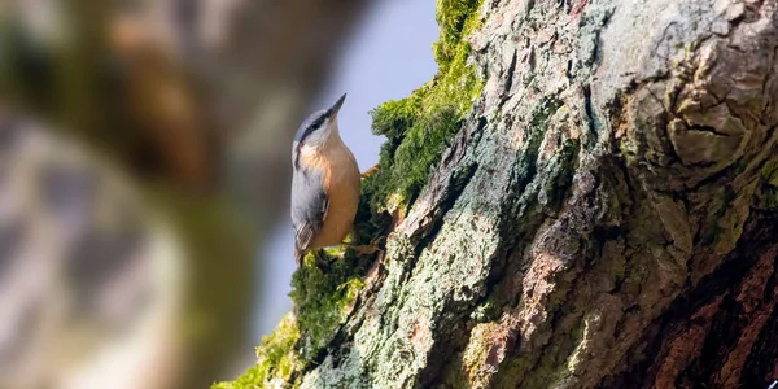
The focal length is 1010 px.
Query: Point (243,49) and the nuthatch at (322,183): distance in inches? A rough figure will do.
Result: about 7 in
Query: closer to camera: point (695,189) or the nuthatch?
Result: point (695,189)
Query: How far is point (276,81) from where the picture was taken in inches? A rough figure will do.
Result: about 34 in
Query: What distance is point (34,236) from the camera at in inches? A rough figure will do.
Result: about 36 in
Query: Would you say point (243,49) lies more than 50 in from where the camera is? True or false?
Result: false
Query: Tell me the distance between point (695,189) and point (34,236). I need it in inches. A rough figure will do.
Result: about 25 in
